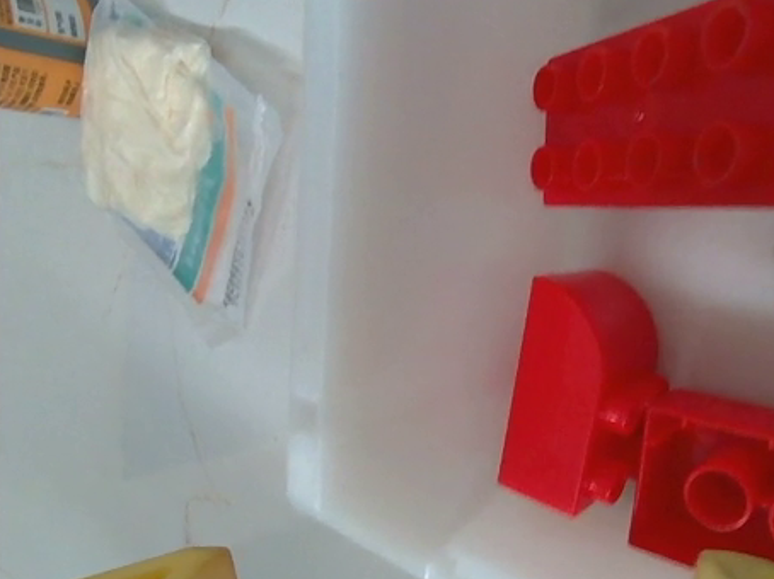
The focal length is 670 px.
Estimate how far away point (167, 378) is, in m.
0.282
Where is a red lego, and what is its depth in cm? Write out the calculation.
Position in the image: (740, 99)
Opposite edges: (710, 204), (712, 3)
Apparent size = √((712 − 710)² + (204 − 3)²) = 201 px
Real size ≈ 3.0 cm
Distance from the camera = focal length × real size / apparent size = 670 × 3.0 / 201 = 10.0 cm
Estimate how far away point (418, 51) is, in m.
0.113
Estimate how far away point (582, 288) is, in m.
0.137
